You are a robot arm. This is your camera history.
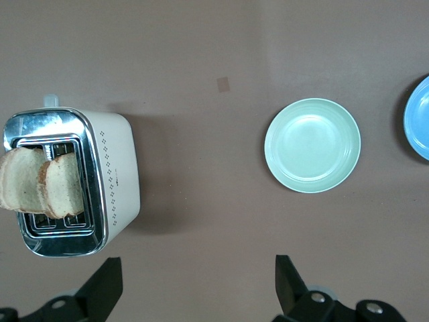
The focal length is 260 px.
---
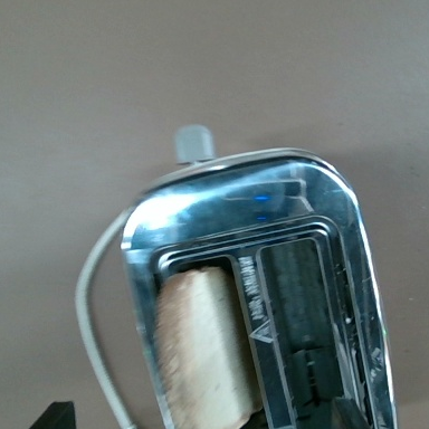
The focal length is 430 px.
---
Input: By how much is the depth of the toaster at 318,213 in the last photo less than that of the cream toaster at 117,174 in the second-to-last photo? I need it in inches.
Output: 9
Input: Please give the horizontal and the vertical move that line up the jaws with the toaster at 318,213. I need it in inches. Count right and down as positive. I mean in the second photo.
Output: [2, -3]
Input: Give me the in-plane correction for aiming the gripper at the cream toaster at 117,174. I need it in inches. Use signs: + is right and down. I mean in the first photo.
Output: [-7, -1]
